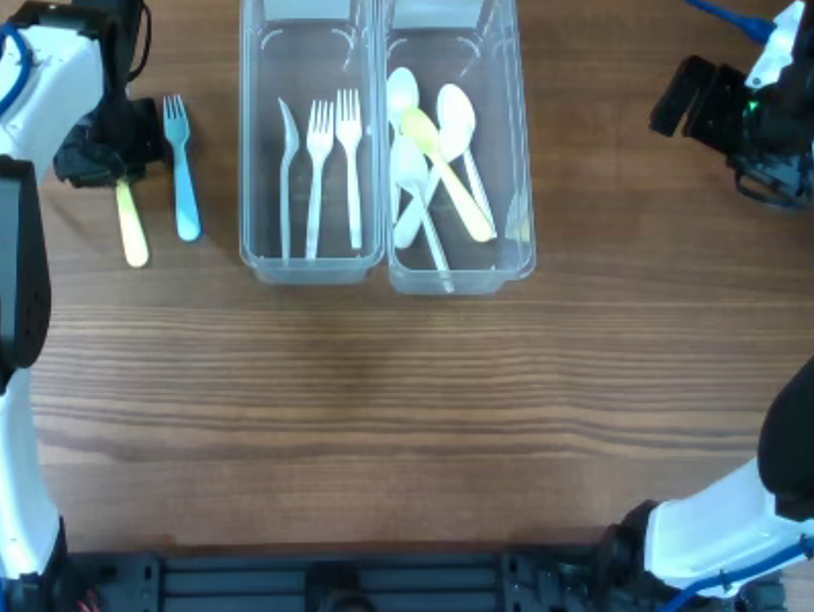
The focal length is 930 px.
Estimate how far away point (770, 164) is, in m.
0.765
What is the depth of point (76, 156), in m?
0.855
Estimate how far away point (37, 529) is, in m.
0.670
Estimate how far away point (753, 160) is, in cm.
76.1
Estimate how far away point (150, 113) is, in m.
0.872
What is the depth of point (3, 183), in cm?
51.2
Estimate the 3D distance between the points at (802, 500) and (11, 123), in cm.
48.5
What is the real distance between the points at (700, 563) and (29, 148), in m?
0.513
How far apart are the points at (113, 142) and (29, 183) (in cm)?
30.2
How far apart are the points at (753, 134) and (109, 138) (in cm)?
52.4
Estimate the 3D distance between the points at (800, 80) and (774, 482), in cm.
27.2
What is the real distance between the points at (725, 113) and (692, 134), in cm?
3.2
